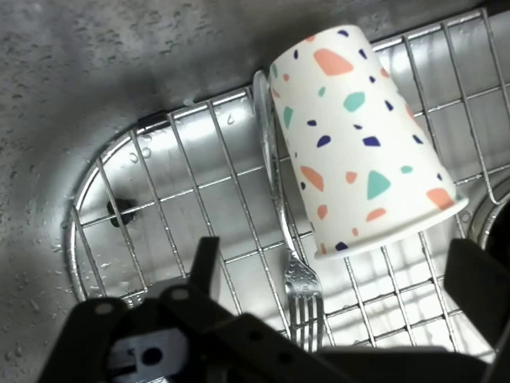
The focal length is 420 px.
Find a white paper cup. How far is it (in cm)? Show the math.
Location: (378, 190)
Endpoints: (314, 35), (396, 240)
Apparent size = sqrt((396 - 314)^2 + (240 - 35)^2) = 221 px
Actual size ≈ 11.1 cm
Distance from the camera = focal length * actual size / apparent size = 420 * 11.1 / 221 = 21.1 cm
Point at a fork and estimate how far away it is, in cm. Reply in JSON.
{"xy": [304, 296], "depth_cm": 29.3}
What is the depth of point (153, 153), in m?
0.288
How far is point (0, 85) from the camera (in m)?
0.179
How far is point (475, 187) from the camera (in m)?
0.301
